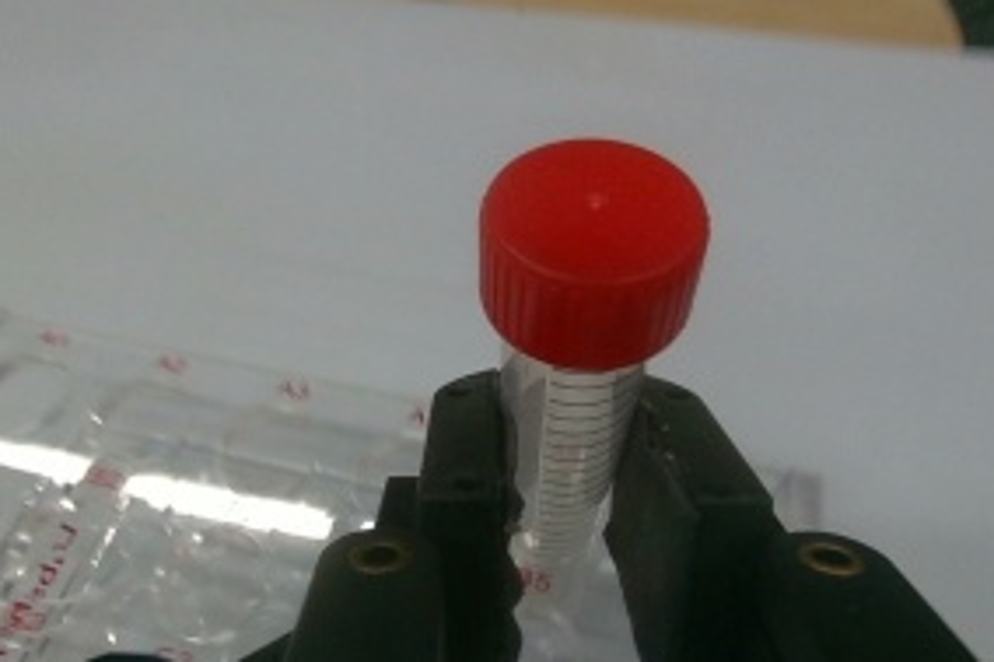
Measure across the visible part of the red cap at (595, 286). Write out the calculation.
Real size: about 1.8 cm
Edge pixels: (595, 141), (595, 369)
Size in pixels = 369 - 141 = 228 px
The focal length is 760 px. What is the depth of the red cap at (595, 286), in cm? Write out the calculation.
Distance = focal length * real size / size in pixels = 760 * 1.8 / 228 = 6.0 cm
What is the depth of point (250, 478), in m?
0.126
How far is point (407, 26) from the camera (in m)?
0.320
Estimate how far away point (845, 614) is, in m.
0.061
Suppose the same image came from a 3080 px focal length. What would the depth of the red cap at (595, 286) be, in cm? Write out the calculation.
Distance = focal length * real size / size in pixels = 3080 * 1.8 / 228 = 24.3 cm
